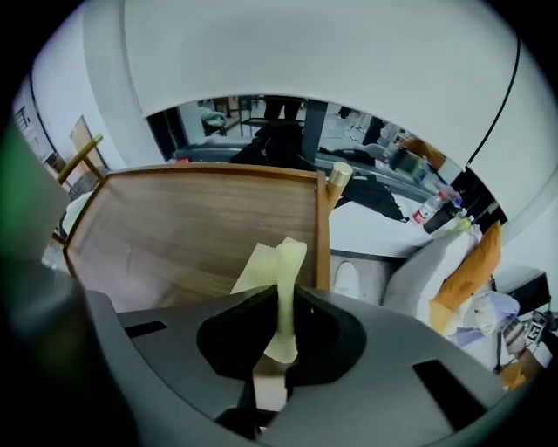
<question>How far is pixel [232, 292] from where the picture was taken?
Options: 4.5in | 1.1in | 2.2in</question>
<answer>4.5in</answer>
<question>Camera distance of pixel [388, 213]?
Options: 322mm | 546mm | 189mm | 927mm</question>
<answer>546mm</answer>
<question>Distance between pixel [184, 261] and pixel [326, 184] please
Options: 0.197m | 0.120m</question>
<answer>0.197m</answer>
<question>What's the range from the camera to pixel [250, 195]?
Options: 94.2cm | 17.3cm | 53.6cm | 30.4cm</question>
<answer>17.3cm</answer>
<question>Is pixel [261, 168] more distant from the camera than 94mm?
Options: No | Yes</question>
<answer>Yes</answer>
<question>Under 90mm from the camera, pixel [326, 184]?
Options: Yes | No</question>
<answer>No</answer>
